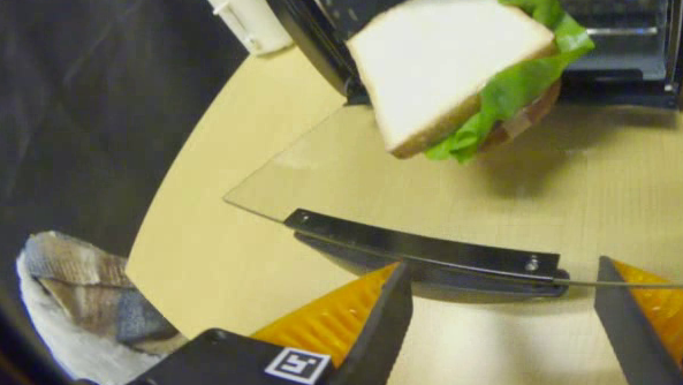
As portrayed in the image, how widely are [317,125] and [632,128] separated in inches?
12.14

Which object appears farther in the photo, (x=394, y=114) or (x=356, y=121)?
(x=356, y=121)

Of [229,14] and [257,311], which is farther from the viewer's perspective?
[229,14]

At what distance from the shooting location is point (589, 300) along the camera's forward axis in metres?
0.184

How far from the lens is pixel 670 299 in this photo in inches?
3.32

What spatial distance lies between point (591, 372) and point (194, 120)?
0.865 meters

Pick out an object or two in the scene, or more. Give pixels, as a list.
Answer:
- cloth (86,289)
- sandwich (463,68)

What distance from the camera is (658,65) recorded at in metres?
0.171

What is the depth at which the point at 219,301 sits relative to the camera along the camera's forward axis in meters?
0.388

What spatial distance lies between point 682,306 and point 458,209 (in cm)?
18.9

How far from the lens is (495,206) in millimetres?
247

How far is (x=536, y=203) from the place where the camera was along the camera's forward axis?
0.229 metres

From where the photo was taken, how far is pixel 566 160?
226 mm

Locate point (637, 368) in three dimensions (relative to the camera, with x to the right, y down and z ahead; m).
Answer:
(0.074, 0.066, 0.075)

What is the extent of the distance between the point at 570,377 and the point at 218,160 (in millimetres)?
474

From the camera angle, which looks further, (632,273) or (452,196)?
(452,196)

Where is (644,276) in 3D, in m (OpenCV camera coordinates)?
(0.102, 0.042, 0.102)

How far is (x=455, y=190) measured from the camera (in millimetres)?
271
